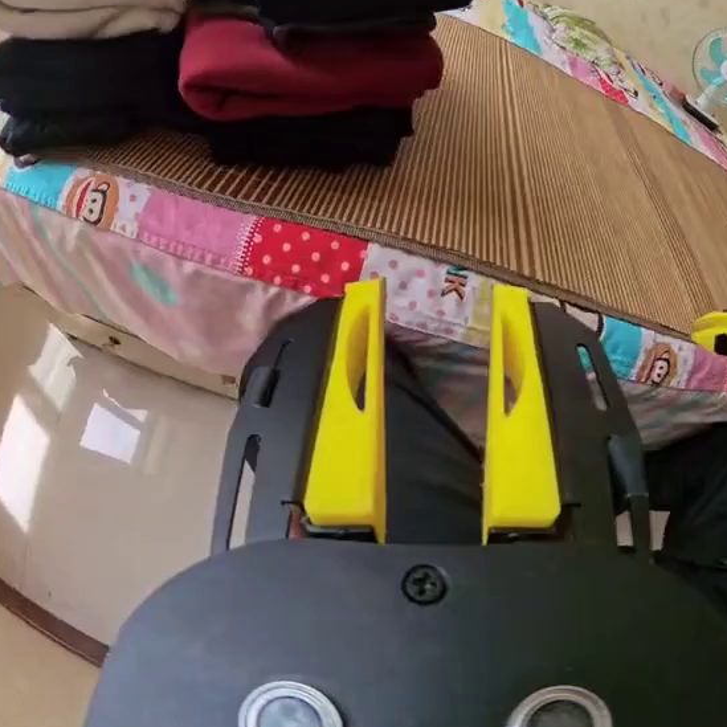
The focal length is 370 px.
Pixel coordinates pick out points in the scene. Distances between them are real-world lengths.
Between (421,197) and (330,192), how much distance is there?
0.105 metres

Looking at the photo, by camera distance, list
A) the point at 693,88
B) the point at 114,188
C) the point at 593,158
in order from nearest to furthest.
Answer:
the point at 114,188
the point at 593,158
the point at 693,88

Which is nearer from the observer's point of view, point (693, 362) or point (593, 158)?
point (693, 362)

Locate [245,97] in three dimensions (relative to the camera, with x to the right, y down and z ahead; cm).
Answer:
(-11.6, -22.5, 27.3)

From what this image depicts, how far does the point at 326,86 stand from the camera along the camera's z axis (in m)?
0.269

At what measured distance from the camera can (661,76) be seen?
0.995 metres

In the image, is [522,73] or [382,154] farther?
[522,73]

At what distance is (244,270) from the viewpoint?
360mm

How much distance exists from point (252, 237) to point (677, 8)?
1.957 metres

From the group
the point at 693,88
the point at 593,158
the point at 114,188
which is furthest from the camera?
the point at 693,88

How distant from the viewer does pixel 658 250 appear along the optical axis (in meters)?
0.452

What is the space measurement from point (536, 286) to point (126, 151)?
0.505 m

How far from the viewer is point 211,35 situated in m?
0.236

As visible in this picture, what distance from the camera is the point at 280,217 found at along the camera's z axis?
356 mm

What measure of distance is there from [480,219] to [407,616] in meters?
0.421

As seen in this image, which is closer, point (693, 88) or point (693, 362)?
point (693, 362)

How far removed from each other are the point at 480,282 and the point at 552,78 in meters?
0.751

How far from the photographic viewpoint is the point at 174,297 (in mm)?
417

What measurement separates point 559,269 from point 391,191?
0.219 meters

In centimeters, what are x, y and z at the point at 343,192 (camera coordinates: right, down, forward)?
(-2.7, -18.2, 38.0)

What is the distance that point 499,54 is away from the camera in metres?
0.645

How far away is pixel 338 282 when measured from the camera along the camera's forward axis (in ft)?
1.181

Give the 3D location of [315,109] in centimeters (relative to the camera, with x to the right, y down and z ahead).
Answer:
(-5.5, -23.2, 30.0)
